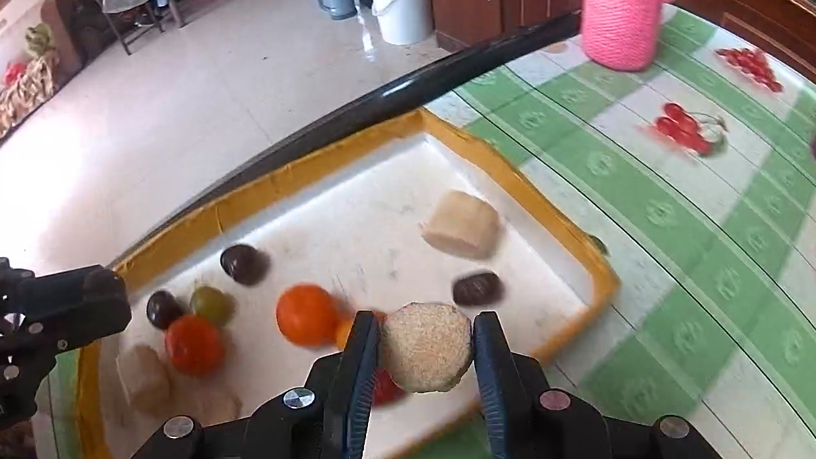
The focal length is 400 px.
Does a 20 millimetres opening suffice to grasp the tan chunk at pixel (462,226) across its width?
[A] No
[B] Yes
[A]
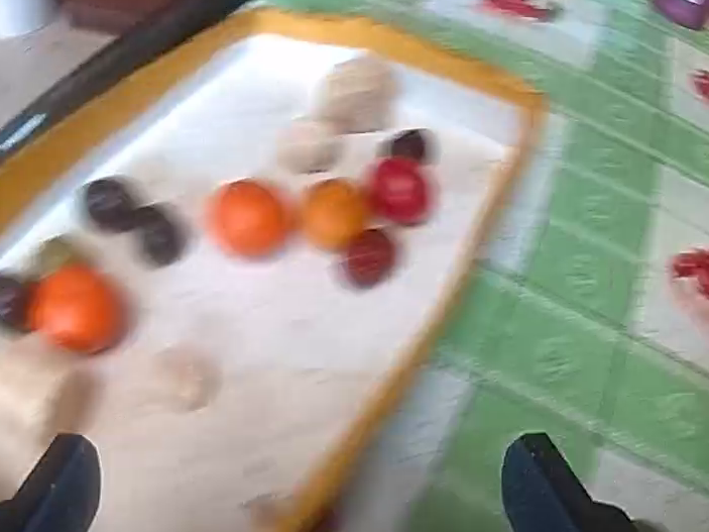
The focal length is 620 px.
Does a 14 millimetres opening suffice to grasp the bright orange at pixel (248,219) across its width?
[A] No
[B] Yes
[A]
